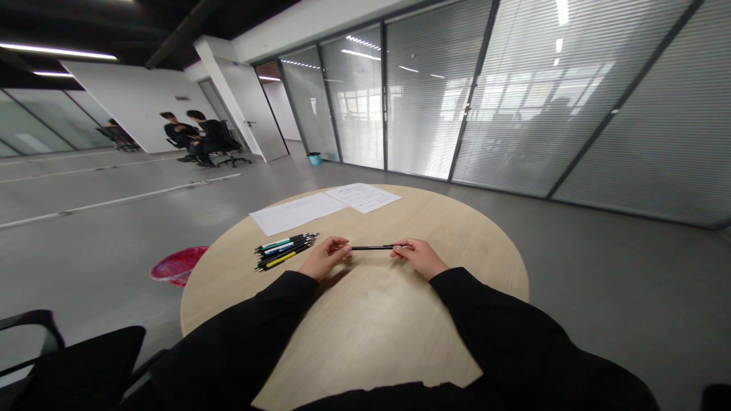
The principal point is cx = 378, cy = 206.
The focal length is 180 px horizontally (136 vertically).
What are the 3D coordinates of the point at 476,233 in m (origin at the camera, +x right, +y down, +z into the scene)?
(0.292, 0.108, 0.544)

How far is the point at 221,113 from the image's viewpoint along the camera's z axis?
6064 mm

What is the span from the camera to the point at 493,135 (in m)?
4.435

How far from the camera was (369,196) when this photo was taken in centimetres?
79.4

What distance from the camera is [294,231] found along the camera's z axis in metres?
0.576

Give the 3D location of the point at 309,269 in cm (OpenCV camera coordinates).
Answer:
(-13.5, 16.5, 35.7)

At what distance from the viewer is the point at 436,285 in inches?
13.96

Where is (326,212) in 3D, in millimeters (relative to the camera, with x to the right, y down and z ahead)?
(-192, 29, 676)

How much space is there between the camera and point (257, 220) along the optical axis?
63.6 centimetres

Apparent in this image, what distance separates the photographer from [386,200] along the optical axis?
753mm

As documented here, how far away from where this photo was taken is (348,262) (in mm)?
451

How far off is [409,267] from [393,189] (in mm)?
520

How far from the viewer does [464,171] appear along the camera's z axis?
2795 mm

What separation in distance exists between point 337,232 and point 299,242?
0.111m
